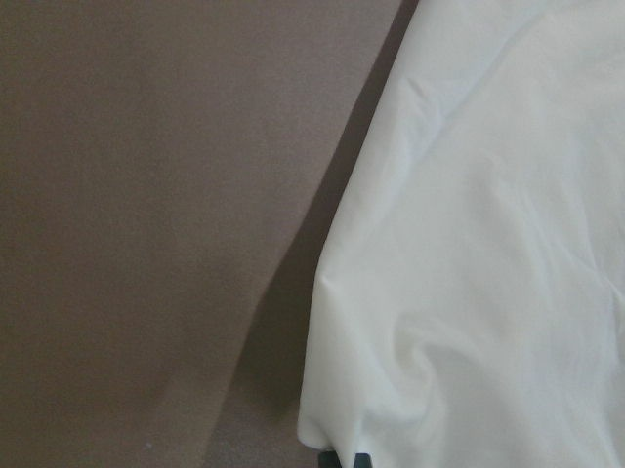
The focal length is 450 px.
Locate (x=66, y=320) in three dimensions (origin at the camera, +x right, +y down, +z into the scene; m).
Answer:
(-0.078, 0.026, 0.143)

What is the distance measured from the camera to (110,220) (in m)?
0.151

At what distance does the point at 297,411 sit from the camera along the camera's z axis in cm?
18.1

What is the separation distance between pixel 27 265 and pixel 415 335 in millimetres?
152

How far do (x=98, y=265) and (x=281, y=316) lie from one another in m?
0.069

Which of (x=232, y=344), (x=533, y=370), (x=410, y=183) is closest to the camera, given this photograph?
(x=232, y=344)

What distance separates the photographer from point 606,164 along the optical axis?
0.295 meters

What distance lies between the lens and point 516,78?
251 millimetres

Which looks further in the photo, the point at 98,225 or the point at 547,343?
the point at 547,343

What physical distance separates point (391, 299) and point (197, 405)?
9.0cm

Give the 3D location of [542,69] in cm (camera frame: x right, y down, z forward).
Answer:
(13.3, -9.7, 26.2)

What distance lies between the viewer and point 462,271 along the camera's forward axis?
223 mm

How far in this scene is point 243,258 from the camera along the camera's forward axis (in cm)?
17.3

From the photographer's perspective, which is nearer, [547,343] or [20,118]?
[20,118]

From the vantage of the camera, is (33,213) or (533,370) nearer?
(33,213)

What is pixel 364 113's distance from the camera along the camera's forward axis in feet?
0.668

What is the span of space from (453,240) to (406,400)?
8.0cm

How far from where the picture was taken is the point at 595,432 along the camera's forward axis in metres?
0.276

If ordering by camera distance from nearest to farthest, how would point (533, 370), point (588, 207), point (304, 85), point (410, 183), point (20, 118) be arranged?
point (20, 118), point (304, 85), point (410, 183), point (533, 370), point (588, 207)

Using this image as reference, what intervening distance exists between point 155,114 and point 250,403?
0.111m

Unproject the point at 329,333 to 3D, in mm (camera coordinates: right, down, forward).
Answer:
(6, 36, 167)

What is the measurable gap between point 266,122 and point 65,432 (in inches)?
5.03

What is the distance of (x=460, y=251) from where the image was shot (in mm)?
224
